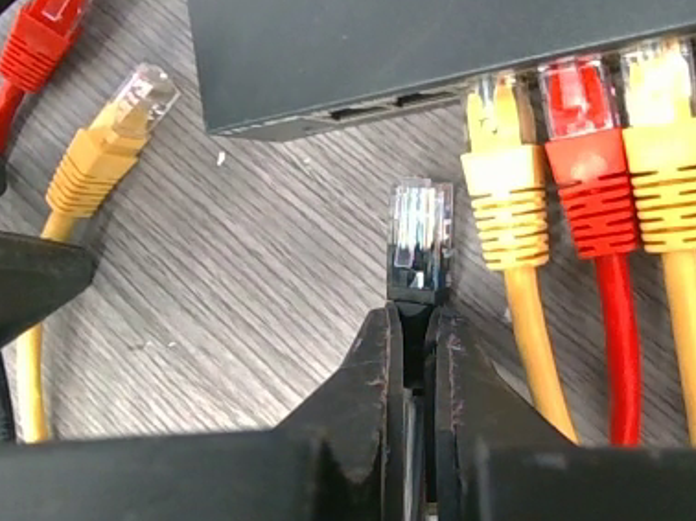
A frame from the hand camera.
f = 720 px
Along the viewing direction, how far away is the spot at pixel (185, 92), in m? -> Approximately 0.182 m
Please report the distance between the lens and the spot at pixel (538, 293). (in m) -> Approximately 0.131 m
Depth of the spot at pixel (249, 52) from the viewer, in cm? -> Approximately 14.1 cm
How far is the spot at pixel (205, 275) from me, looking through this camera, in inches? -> Approximately 7.2 in
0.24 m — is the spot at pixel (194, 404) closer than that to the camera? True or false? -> True
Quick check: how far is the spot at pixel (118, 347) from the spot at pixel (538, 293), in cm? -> Approximately 11.9 cm
